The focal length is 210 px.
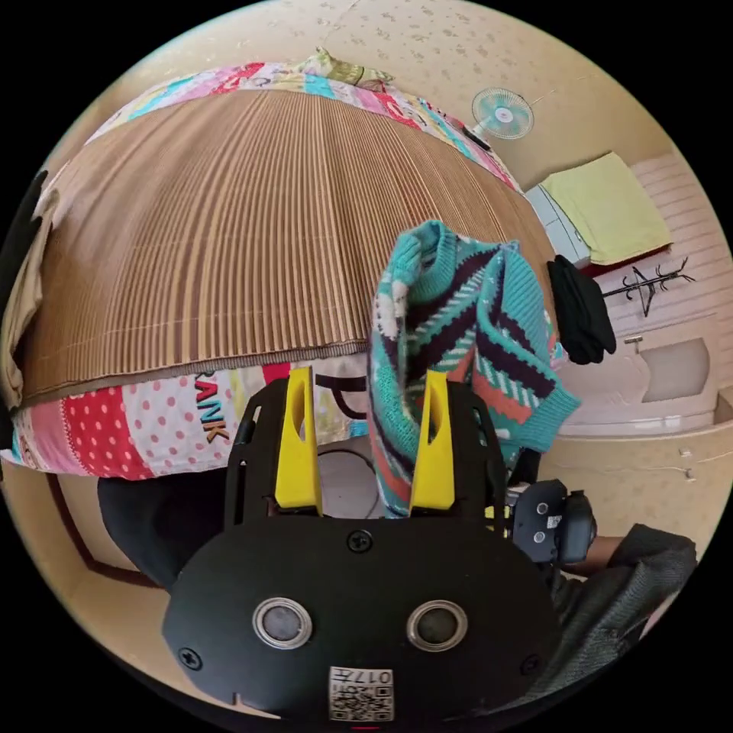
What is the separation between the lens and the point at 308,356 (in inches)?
9.49

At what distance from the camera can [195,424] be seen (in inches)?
7.17

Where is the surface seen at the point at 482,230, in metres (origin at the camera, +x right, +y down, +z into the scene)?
(0.335, -0.422, 0.502)

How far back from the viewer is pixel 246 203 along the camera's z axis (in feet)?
0.74

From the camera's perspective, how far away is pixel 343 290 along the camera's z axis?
0.27 meters

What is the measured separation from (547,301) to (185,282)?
105.4cm

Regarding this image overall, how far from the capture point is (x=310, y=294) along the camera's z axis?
25.3 centimetres

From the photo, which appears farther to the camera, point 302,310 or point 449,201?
point 449,201

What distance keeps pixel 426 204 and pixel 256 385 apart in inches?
20.68

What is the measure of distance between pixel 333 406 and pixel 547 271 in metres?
1.13

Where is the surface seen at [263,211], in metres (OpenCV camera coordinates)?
(-0.152, -0.236, 0.238)

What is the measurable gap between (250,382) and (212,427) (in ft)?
0.22

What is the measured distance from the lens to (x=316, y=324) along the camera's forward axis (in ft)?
0.82

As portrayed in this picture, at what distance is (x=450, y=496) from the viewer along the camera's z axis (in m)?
0.06

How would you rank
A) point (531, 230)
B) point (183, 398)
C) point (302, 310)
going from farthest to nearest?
point (531, 230)
point (302, 310)
point (183, 398)

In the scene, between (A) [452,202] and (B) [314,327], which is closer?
(B) [314,327]

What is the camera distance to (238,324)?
211 mm

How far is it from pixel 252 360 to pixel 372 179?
1.440ft

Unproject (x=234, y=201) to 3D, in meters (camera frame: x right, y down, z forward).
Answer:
(-0.198, -0.255, 0.218)

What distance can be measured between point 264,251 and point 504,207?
1008mm

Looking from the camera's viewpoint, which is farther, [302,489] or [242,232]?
[242,232]

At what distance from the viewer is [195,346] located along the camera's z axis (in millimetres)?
186

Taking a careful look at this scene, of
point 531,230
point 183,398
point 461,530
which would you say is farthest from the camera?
point 531,230
